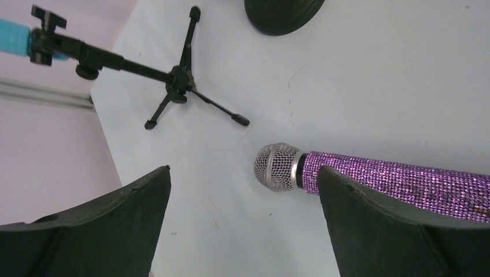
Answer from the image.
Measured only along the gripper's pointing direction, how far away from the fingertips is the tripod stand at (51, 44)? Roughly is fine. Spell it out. Fourteen centimetres.
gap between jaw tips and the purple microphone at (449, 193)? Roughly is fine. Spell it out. Fourteen centimetres.
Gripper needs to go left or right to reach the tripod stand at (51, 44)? Left.
